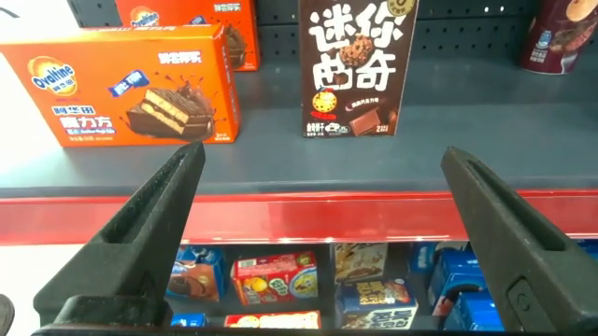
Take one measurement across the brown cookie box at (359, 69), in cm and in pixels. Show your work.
Physical size: about 8.7 cm
Edges: (301, 69), (406, 69)
Size in the image = 406 - 301 = 105 px
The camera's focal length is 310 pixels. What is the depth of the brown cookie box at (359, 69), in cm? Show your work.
Depth = focal length * physical size / size in the image = 310 * 8.7 / 105 = 25.7 cm
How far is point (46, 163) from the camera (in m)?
0.287
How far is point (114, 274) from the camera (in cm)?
6.8
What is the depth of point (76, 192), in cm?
25.9
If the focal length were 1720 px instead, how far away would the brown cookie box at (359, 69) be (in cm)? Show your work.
Depth = focal length * physical size / size in the image = 1720 * 8.7 / 105 = 142.5 cm
